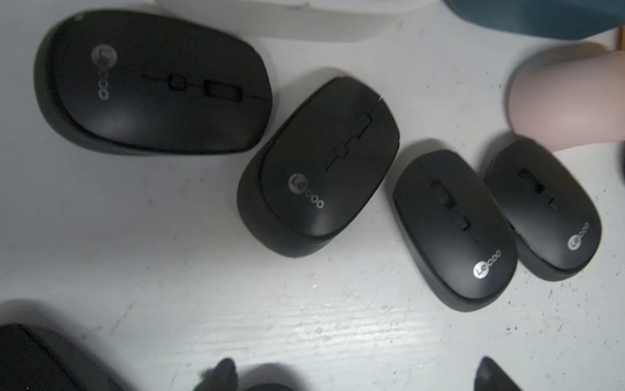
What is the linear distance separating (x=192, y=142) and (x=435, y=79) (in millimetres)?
149

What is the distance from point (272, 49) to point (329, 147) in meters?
0.065

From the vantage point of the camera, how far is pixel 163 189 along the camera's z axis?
176 millimetres

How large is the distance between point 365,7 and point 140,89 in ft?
0.321

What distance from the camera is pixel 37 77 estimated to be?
14.5 cm

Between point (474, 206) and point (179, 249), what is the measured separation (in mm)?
164

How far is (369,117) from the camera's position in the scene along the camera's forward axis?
6.83 inches

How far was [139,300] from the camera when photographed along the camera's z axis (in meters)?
0.176

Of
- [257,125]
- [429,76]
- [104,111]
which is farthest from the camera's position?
[429,76]

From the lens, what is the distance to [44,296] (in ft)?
0.557

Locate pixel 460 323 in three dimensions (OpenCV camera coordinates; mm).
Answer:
(100, 81, 207)

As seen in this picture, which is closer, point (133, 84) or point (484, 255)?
point (133, 84)

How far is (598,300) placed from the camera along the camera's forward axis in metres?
0.225

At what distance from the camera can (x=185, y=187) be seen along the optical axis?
178 mm

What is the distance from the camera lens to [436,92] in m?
0.199

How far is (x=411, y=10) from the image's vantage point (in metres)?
0.126

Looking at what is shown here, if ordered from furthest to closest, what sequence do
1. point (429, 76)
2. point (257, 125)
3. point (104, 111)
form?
point (429, 76)
point (257, 125)
point (104, 111)

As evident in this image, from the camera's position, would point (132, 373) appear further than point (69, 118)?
Yes

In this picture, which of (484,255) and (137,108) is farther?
(484,255)

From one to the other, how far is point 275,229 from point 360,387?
112 millimetres

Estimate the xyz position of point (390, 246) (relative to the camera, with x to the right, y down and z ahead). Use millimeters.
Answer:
(50, 30, 198)

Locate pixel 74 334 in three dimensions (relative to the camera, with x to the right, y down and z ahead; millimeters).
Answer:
(-113, 63, 172)

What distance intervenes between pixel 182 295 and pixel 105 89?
98 millimetres
